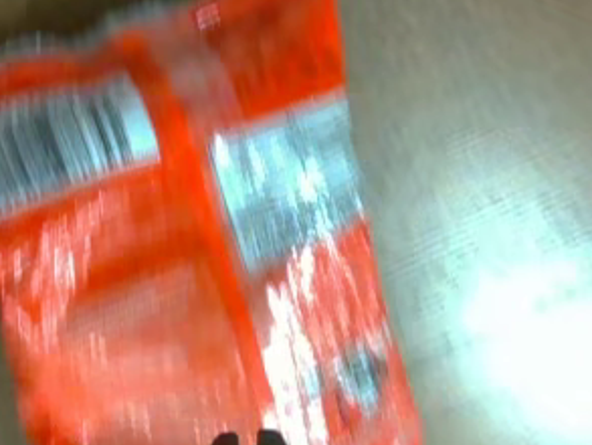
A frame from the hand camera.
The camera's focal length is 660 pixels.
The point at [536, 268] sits 9in from the camera.
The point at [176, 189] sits 5in from the camera.
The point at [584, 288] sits 9in from the camera.
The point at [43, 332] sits 6in from the camera.
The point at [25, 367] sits 6in from the camera.
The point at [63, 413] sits 6in from the camera.
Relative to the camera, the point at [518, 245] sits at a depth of 9in.
